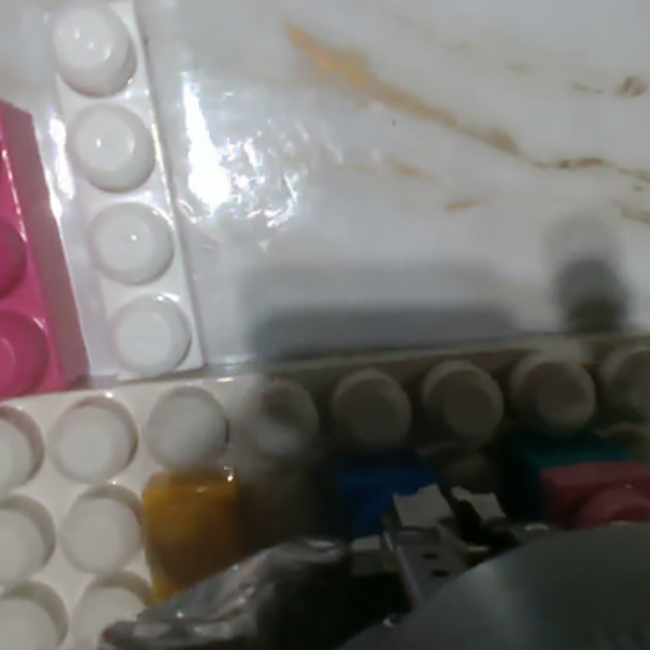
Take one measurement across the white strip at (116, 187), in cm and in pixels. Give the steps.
True size ≈ 3.2 cm
Edges: (76, 196), (166, 178)
Size in pixels = √((166 − 76)² + (196 − 178)²) = 92 px
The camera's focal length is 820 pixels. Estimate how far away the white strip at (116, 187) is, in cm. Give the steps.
Depth = focal length × true size / size in pixels = 820 × 3.2 / 92 = 28.5 cm
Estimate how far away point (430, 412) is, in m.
0.283
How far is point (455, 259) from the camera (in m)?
0.311
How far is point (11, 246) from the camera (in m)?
0.252
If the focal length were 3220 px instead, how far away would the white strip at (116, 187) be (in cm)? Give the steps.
Depth = focal length × true size / size in pixels = 3220 × 3.2 / 92 = 112.0 cm
